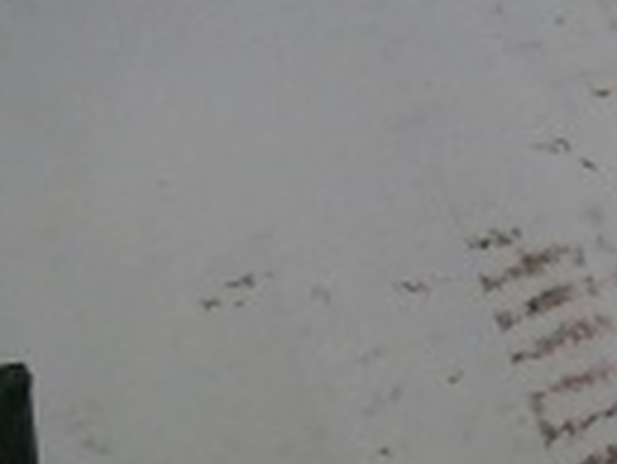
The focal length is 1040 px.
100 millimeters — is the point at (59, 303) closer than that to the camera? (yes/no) No.
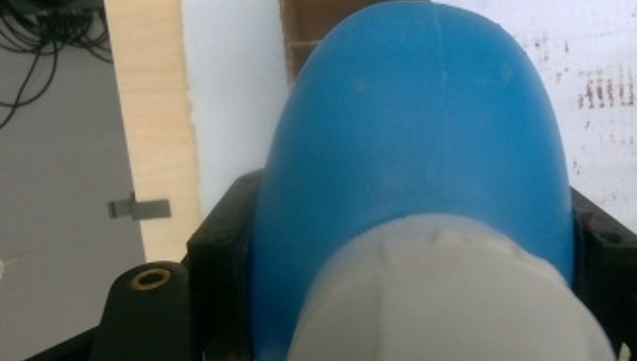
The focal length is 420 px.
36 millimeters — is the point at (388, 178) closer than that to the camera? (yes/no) No.
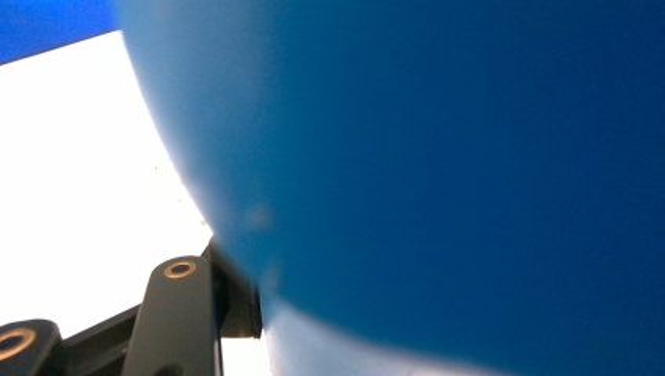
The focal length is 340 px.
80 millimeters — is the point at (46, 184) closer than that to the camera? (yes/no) No.
